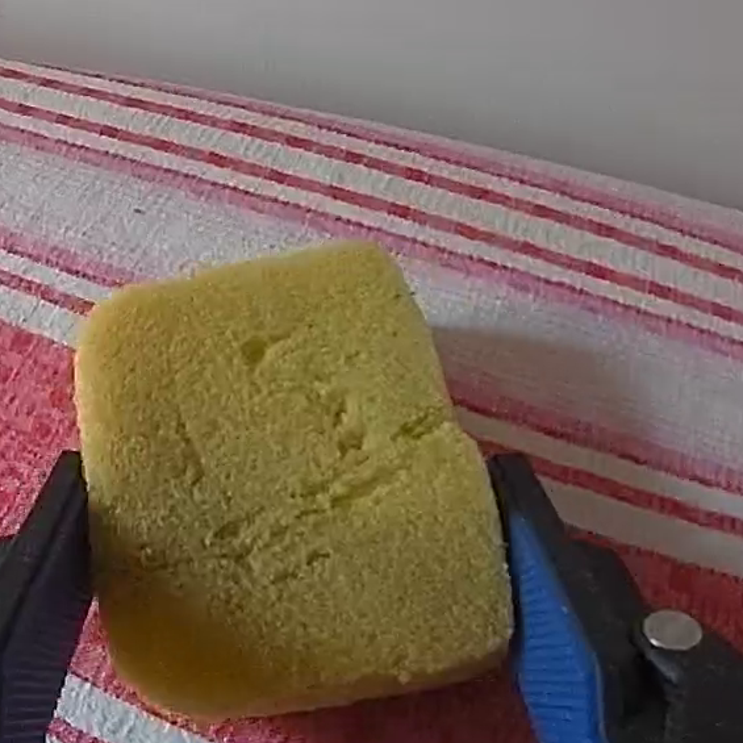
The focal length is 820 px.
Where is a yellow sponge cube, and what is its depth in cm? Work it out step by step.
Position in the image: (295, 534)
Edge pixels: (91, 520), (475, 448)
Span in the image = √((475 - 91)² + (520 - 448)²) = 391 px
Physical span ≈ 5.7 cm
Distance = focal length × physical span / span in the image = 820 × 5.7 / 391 = 12.0 cm
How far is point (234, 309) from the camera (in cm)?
12.8
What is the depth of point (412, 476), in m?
0.114
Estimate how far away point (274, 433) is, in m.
0.118
